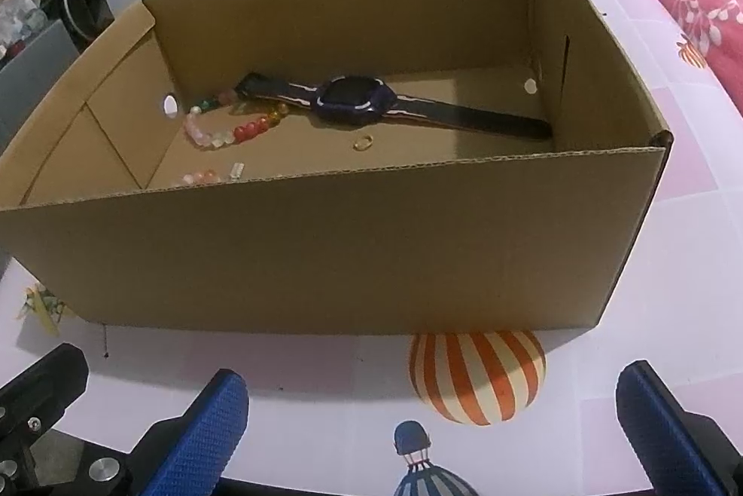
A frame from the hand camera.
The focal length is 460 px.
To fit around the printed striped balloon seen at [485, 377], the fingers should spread 0.06 m.
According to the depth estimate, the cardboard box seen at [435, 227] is 0.14 m from the camera.
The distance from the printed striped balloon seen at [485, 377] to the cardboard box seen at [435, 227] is 0.09 m.
